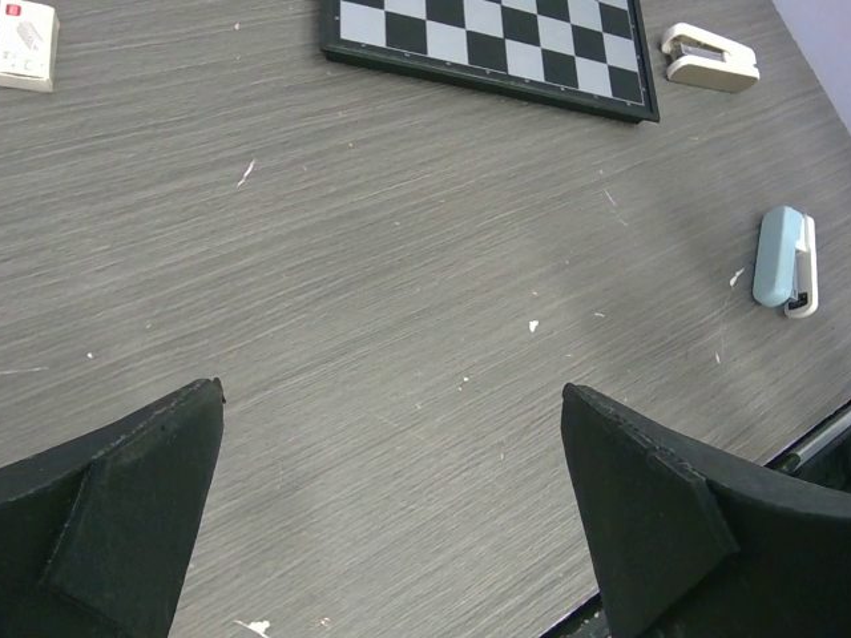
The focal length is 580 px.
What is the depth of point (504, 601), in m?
0.382
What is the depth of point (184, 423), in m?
0.122
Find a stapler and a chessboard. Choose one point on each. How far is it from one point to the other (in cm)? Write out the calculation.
Stapler: at (712, 60), depth ≈ 56.3 cm
Chessboard: at (555, 52), depth ≈ 50.4 cm
Offset across the image ≈ 17.3 cm
Depth offset = 56.3 - 50.4 = 5.9 cm
Straight-line distance = √(offset across the image² + depth offset²) = √(17.3² + 5.9²) = 18.3 cm
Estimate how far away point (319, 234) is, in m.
0.408
